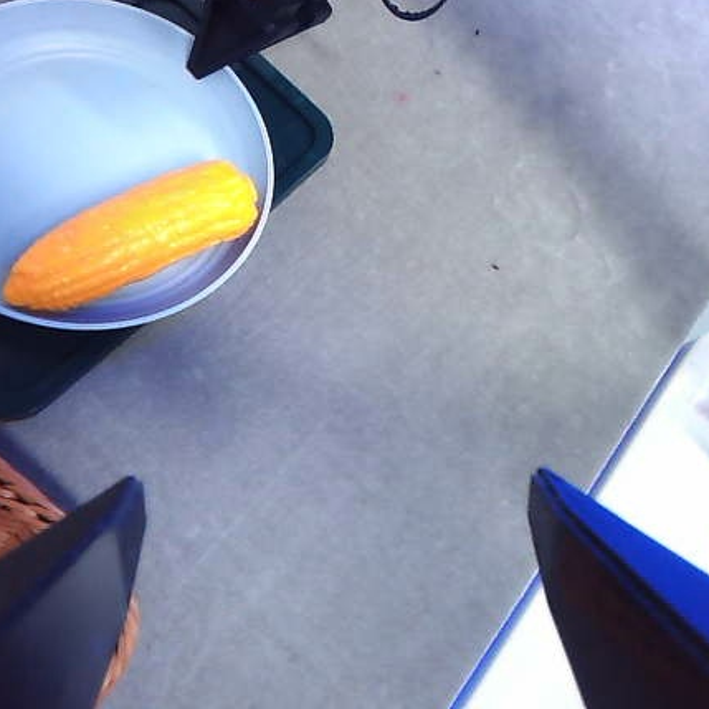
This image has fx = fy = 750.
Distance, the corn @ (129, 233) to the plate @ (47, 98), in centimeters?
12.1
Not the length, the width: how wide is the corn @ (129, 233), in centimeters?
4.7
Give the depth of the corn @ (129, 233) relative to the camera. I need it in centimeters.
39.5
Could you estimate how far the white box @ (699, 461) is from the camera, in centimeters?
48.2
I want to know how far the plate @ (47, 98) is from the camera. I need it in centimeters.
45.0
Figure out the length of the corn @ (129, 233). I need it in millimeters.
144
